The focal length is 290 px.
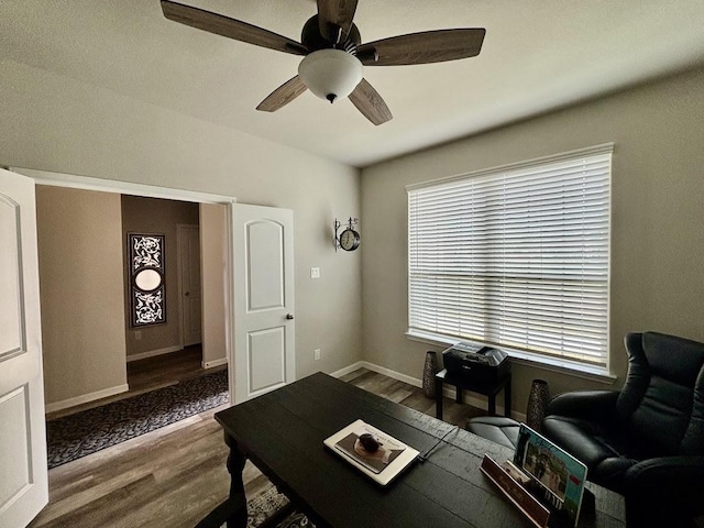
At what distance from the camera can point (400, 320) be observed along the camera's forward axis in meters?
3.57

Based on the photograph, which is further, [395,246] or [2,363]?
[395,246]

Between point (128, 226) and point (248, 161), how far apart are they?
2805 millimetres

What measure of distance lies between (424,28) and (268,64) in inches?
36.7

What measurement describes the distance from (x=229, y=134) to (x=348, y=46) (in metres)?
1.87

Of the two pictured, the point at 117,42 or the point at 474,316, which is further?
the point at 474,316

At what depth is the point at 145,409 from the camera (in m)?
2.90

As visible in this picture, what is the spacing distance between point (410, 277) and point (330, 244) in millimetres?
1053

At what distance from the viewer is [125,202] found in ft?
14.2

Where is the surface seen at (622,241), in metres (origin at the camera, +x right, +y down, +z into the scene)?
(2.00, -0.17, 2.15)

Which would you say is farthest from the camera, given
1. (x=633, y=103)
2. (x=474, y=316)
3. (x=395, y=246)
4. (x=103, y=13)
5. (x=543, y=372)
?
(x=395, y=246)

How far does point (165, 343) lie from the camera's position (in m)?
4.74

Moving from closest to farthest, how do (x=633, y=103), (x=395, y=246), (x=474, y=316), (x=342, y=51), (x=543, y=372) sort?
1. (x=342, y=51)
2. (x=633, y=103)
3. (x=543, y=372)
4. (x=474, y=316)
5. (x=395, y=246)

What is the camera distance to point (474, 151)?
2871 mm

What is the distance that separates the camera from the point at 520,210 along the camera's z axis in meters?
2.62

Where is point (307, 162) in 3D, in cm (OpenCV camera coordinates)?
(-51, -116, 331)

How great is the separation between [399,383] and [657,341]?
7.67 ft

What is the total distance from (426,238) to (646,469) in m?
2.40

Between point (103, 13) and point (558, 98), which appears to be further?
point (558, 98)

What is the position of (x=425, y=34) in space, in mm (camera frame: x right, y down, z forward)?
(284, -890, 1127)

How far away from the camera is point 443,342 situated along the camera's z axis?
10.2 feet

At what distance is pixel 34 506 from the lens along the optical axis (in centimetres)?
168

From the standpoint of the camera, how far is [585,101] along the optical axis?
225 centimetres
